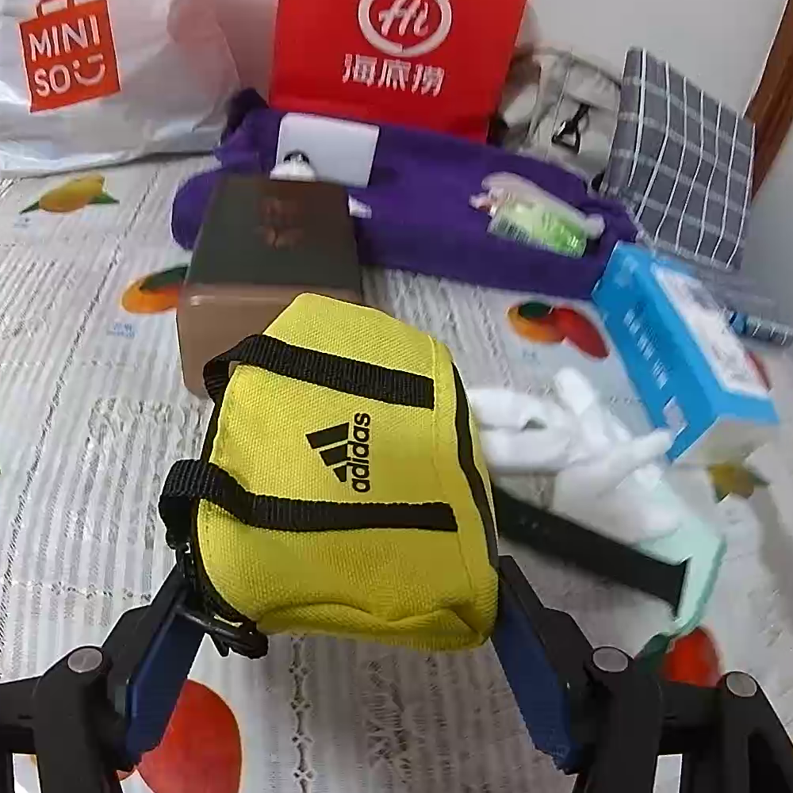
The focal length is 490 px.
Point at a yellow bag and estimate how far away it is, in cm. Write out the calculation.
Location: (335, 493)
Endpoints: (202, 454), (488, 484)
Span in pixels = sqrt((488 - 202)^2 + (484 - 454)^2) = 288 px
True span: about 7.1 cm
Depth = focal length * true span / span in pixels = 490 * 7.1 / 288 = 12.1 cm
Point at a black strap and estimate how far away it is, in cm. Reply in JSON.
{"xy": [361, 378], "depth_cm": 13.5}
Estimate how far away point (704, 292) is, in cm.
29.4
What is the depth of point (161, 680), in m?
0.08
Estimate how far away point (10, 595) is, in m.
0.16
